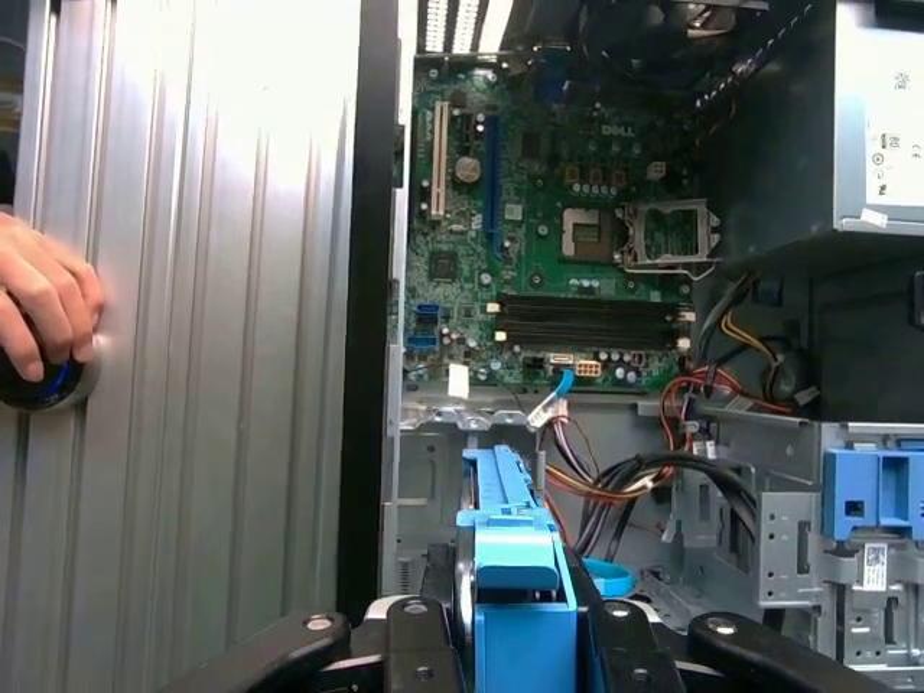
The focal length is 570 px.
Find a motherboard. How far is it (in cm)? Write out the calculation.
Position in the image: (563, 234)
Edges: (554, 379), (567, 100)
Size in the image = √((567 - 554)² + (379 - 100)²) = 279 px
Actual size ≈ 22.0 cm
Distance from the camera = focal length × actual size / size in the image = 570 × 22.0 / 279 = 44.9 cm
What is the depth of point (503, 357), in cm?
43.8
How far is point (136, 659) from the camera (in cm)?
42.1
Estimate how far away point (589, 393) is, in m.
0.458
